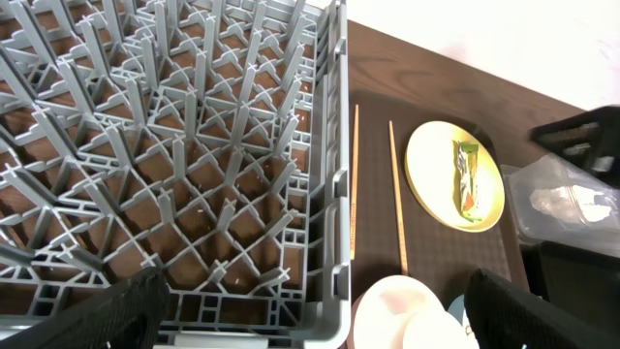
From the viewpoint of this photo, the plate seen at (x=433, y=175) is 19.2 in away.
The span of the plate seen at (x=433, y=175) from edge to edge is 7.2 in.
